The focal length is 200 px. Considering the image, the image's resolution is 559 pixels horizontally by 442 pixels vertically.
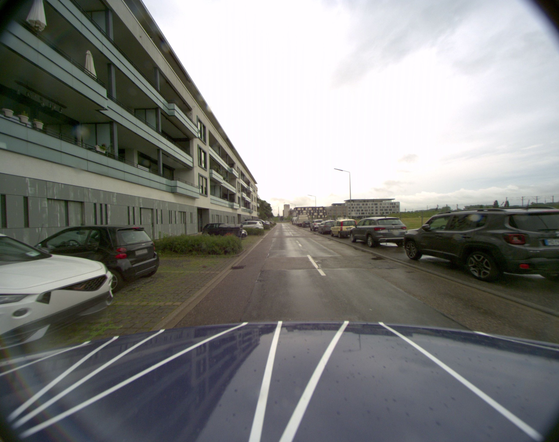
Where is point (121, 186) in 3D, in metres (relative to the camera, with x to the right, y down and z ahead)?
(-10.03, -2.29, 12.37)

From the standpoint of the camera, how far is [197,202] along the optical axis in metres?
23.5

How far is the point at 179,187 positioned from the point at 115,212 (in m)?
6.99

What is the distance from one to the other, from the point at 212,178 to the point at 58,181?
775 inches

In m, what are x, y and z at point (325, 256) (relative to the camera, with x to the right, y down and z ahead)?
(2.08, 1.55, 9.11)

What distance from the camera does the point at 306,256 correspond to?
8935mm

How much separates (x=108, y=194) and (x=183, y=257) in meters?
6.77

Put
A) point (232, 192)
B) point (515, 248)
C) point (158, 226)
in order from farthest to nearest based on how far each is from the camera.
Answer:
point (232, 192) → point (158, 226) → point (515, 248)

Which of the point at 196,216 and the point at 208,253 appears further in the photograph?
the point at 196,216

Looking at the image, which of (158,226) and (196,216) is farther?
(196,216)

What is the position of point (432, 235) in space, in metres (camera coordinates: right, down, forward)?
(4.70, 0.37, 6.06)

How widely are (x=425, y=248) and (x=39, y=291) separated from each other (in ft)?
28.6

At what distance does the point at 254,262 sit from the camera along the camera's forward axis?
8.19m

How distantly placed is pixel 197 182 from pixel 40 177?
51.0 ft

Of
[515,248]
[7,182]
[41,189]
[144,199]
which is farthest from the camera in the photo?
[144,199]

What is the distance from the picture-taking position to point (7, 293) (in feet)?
7.65

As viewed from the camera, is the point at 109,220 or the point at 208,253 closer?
the point at 208,253

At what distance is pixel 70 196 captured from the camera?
9.38 m

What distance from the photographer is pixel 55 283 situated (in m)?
2.77

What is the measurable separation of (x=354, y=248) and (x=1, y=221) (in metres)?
15.0

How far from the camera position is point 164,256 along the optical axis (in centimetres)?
923

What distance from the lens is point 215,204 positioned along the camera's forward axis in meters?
29.9

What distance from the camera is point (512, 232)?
4.14 meters
